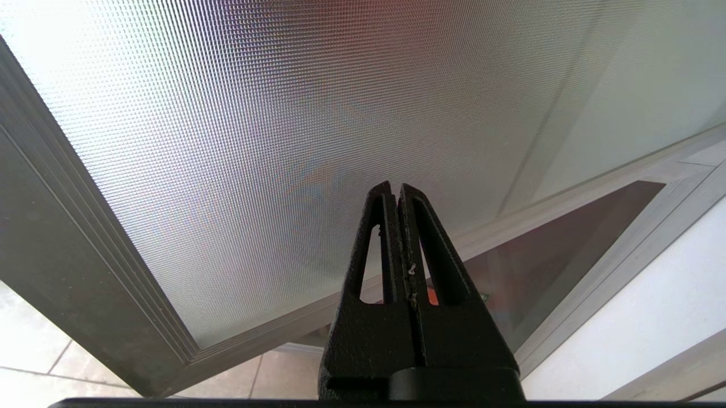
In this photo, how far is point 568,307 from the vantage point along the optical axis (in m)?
0.689

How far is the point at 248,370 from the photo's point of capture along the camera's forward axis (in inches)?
44.20

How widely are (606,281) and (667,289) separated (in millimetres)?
89

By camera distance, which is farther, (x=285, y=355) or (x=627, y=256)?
(x=285, y=355)

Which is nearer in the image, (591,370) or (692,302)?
(692,302)

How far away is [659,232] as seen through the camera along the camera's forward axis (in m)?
0.519

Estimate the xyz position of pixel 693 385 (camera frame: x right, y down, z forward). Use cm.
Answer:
(43.7, 24.2, 48.6)

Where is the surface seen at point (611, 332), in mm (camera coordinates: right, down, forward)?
(434, 229, 644)

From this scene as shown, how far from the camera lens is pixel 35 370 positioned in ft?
3.559

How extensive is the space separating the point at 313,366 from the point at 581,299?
0.797 meters

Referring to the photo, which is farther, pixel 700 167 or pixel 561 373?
pixel 561 373

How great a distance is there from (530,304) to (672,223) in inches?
11.21

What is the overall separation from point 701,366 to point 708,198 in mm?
215

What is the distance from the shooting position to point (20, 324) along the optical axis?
3.848 feet

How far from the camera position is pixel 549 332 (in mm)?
762

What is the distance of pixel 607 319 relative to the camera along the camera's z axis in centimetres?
65.9

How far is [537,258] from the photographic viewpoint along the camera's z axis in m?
0.611
